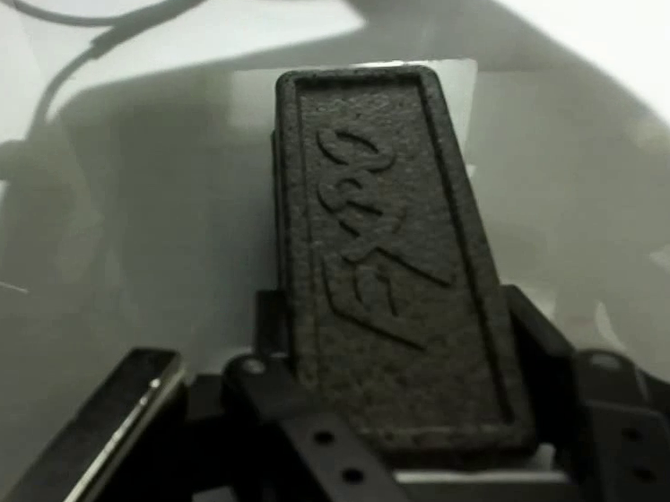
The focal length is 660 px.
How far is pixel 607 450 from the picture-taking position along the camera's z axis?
0.313 feet

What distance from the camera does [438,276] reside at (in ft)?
0.493

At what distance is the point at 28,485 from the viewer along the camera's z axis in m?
0.086

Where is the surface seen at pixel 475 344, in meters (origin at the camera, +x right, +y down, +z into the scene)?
(0.030, 0.020, 0.143)

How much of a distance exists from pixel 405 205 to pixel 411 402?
0.168 ft

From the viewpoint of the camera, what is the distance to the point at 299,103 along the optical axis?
7.24 inches

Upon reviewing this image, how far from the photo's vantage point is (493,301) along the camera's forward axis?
0.147m

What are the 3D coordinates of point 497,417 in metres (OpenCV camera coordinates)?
(0.032, 0.033, 0.134)

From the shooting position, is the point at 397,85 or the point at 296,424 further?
the point at 397,85

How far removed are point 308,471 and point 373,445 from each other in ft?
0.141

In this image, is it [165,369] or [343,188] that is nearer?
[165,369]

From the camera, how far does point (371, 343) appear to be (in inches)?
5.54

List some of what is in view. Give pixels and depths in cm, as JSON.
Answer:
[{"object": "black eraser", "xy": [370, 183], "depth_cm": 16.7}]

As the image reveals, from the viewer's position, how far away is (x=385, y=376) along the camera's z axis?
13.7 cm

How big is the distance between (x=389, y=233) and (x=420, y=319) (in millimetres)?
24

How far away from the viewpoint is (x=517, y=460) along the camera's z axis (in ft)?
0.434

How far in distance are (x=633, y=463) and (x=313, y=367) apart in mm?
62

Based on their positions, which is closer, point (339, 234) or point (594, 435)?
point (594, 435)
